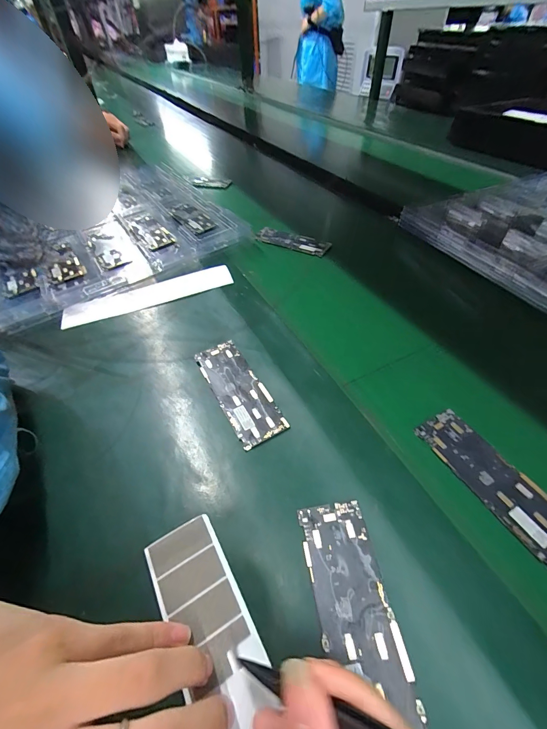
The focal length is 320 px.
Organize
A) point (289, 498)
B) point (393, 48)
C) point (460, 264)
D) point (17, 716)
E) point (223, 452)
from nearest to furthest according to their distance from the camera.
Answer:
point (17, 716) < point (289, 498) < point (223, 452) < point (460, 264) < point (393, 48)

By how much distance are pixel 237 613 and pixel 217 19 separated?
2.94 metres

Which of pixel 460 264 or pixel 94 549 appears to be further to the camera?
pixel 460 264

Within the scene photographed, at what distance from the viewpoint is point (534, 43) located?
728 mm

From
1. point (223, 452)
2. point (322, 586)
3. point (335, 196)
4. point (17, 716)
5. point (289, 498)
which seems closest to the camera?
point (17, 716)

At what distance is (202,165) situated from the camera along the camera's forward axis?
3.983ft

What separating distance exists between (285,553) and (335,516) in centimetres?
4.3

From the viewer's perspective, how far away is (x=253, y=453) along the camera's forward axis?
263 millimetres

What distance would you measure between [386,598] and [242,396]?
0.600 ft

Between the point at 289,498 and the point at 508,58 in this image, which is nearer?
the point at 289,498

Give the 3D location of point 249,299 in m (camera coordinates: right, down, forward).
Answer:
(-0.030, -0.083, 0.402)

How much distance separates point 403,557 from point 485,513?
0.07m

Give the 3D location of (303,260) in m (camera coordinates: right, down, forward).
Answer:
(0.046, -0.159, 0.482)

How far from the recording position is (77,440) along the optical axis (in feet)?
0.92

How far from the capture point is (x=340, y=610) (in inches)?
7.50

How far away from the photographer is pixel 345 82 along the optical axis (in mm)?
2010

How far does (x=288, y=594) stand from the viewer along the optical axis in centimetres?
19.8

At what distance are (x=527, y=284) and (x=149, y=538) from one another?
0.46 m

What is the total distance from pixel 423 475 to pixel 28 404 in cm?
35.3

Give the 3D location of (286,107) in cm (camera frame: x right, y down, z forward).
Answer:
(5.1, -98.4, 120.9)

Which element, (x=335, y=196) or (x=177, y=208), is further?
(x=335, y=196)

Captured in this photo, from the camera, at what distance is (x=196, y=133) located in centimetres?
113.5

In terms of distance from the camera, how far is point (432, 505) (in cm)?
22.9
